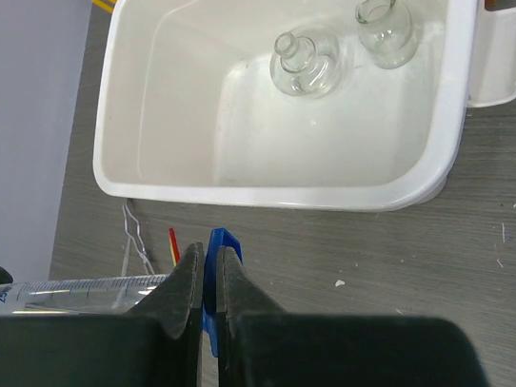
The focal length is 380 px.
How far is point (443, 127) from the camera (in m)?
0.200
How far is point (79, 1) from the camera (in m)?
0.805
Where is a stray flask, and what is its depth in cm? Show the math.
Pixel: (305, 62)
Edges: (271, 60), (340, 60)
Size in the image = 340 - 271 = 69 px
Real size ~ 7.2 cm
Depth = focal length * real size / size in the image = 380 * 7.2 / 69 = 39.7 cm
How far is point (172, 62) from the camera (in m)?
0.456
